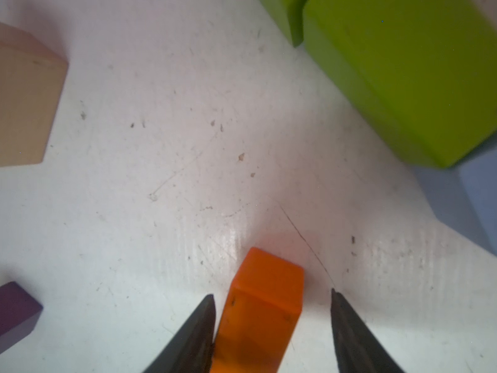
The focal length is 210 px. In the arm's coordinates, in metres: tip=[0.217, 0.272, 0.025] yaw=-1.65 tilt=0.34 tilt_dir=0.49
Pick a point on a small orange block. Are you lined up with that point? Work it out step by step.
Small orange block: pixel (264, 310)
Spot straight below the gripper: (277, 305)
Offset right in the picture ~ -0.002 m
Offset up in the picture ~ 0.009 m (measured parallel to the ground, though from here the point appears below the landing spot)
Picture right, in the arm's axes = (cos(yaw), sin(yaw)) = (cos(-1.65), sin(-1.65)) = (-0.079, -0.997)
Picture up, in the arm's axes = (-sin(yaw), cos(yaw)) = (0.997, -0.079)
Move = offset right * picture right + offset up * picture up = -0.002 * (-0.079, -0.997) + 0.009 * (0.997, -0.079) = (0.009, 0.001) m
Target = tip + move = (0.217, 0.272) + (0.009, 0.001) = (0.226, 0.273) m
Distance to move = sqrt(0.009**2 + 0.001**2) = 0.009 m
Lined up (within 0.02 m)? 0.009 < 0.02, so yes
